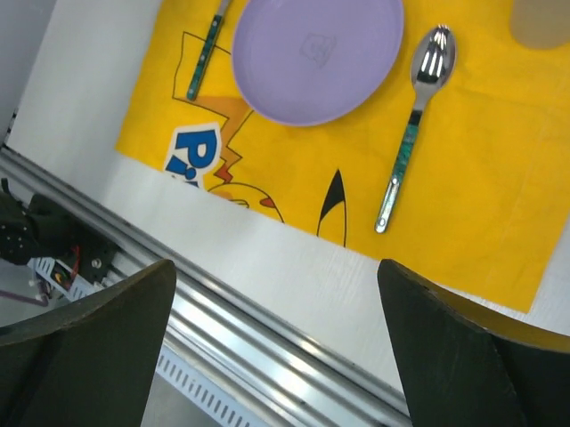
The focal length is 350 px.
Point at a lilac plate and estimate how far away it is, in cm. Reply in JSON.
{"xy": [309, 58], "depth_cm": 40.9}
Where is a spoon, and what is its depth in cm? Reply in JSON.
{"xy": [434, 57], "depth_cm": 34.0}
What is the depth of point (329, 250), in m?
0.391
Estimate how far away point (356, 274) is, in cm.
37.8
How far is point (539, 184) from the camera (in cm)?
31.8
